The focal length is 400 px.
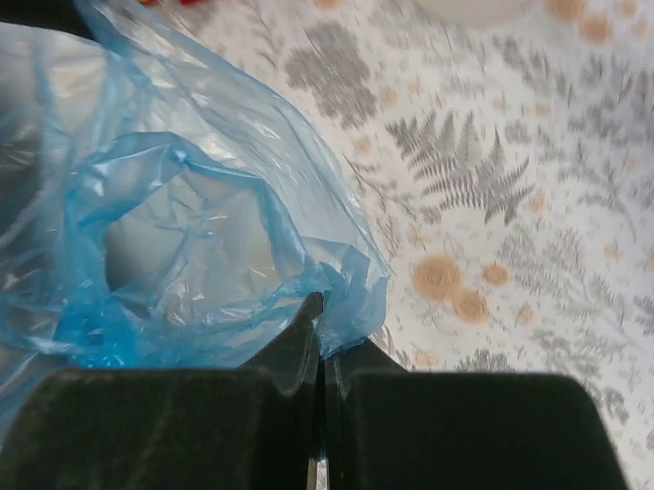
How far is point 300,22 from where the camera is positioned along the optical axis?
1.466 feet

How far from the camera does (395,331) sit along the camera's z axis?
387mm

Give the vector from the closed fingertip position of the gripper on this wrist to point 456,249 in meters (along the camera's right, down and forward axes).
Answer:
(0.127, -0.019, 0.241)

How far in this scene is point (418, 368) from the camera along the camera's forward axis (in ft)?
1.246

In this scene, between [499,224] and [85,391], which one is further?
[499,224]

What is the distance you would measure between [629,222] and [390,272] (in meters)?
0.229

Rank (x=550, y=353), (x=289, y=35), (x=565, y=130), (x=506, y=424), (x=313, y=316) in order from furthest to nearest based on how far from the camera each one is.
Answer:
(x=289, y=35), (x=565, y=130), (x=550, y=353), (x=313, y=316), (x=506, y=424)

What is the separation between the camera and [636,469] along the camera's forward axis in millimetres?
345

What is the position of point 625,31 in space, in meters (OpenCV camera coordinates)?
(0.300, -0.220, 0.400)

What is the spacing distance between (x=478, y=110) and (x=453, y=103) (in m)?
0.027

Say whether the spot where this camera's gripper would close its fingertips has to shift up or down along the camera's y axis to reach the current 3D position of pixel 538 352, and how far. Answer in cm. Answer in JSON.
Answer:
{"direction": "down", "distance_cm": 7.6}

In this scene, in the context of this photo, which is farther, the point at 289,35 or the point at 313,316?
the point at 289,35

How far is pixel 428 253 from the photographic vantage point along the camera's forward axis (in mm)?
394

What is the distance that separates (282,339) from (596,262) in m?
0.381

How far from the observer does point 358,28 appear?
0.437 metres

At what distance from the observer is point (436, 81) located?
0.417 metres

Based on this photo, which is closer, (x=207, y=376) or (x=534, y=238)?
(x=207, y=376)

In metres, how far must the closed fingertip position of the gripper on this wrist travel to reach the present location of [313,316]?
0.035

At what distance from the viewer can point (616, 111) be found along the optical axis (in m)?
0.390

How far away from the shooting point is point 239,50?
1.481 ft

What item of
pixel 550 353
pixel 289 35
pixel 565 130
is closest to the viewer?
pixel 550 353

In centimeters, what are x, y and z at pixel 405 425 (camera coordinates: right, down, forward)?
(0.6, 1.4, 3.1)

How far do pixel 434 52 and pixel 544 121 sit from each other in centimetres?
13.3

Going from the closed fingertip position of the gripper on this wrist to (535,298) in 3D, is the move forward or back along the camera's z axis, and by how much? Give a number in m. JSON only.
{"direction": "forward", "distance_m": 0.226}

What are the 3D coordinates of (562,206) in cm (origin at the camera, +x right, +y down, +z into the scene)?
(22.7, -4.1, 38.4)

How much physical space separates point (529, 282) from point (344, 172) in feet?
0.688

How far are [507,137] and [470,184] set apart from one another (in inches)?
2.40
